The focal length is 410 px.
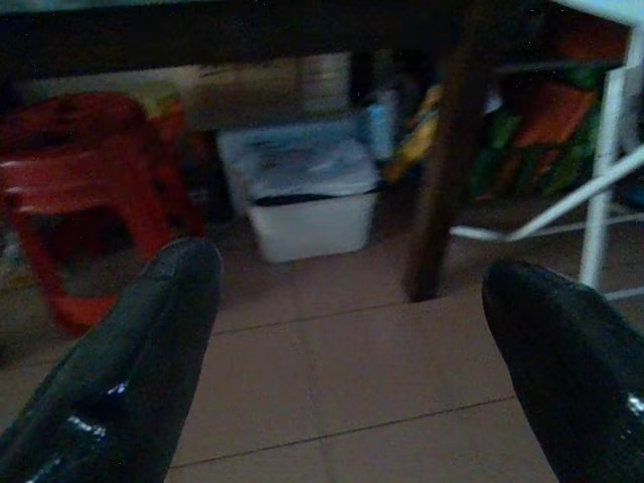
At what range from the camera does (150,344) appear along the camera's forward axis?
0.063 metres

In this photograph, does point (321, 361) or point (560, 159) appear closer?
point (321, 361)

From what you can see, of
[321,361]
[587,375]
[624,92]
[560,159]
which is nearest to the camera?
[587,375]

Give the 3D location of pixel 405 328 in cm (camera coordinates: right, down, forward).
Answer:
(17.9, 20.3, 94.8)

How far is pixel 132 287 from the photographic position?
73mm

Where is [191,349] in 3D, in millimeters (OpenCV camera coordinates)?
(-26, 21, 79)

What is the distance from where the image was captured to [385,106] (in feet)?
3.272

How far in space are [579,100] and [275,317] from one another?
904 mm

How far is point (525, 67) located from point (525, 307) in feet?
3.357

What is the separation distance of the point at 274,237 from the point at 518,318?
942mm

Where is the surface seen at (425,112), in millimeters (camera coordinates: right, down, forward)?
(227, -298, 953)

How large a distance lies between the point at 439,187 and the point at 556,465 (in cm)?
72.6

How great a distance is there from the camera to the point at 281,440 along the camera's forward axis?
79.3 cm

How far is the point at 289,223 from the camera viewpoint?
3.224ft

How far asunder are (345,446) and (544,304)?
0.803 metres

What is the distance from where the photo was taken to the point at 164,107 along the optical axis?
995 mm

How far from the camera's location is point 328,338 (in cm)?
93.5

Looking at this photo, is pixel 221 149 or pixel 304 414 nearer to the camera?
pixel 304 414

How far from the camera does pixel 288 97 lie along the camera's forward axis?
1.028 m

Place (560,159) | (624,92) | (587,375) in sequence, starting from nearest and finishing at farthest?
(587,375), (624,92), (560,159)

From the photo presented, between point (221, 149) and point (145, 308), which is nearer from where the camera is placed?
point (145, 308)

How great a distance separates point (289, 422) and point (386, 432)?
0.193m

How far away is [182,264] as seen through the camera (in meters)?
0.081
